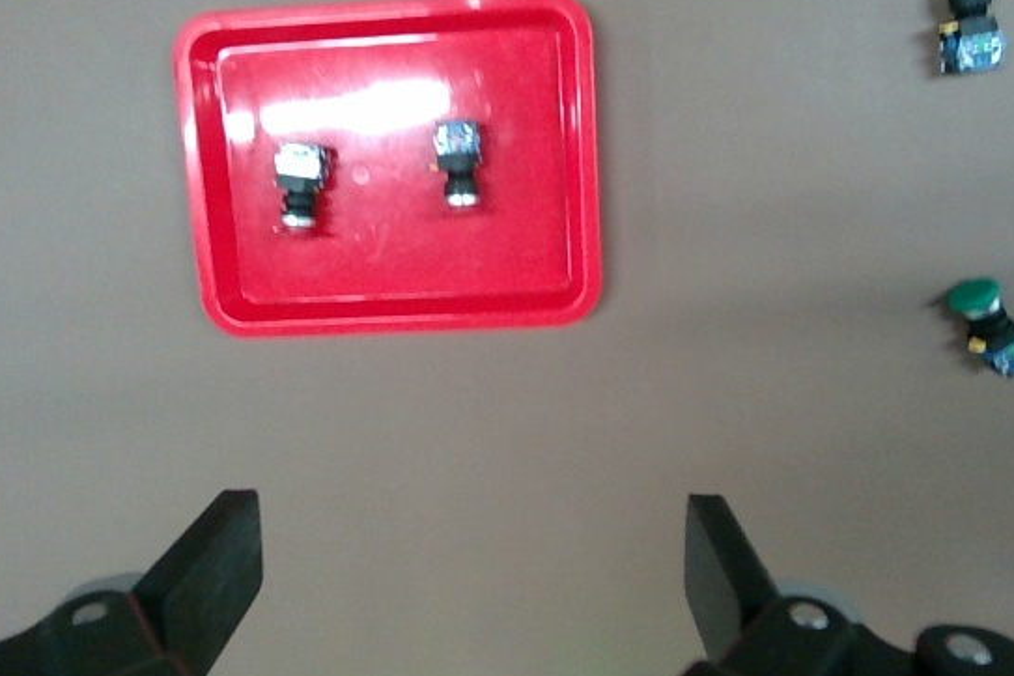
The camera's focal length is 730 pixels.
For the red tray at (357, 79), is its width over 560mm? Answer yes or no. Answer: No
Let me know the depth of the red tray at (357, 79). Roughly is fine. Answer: 59cm
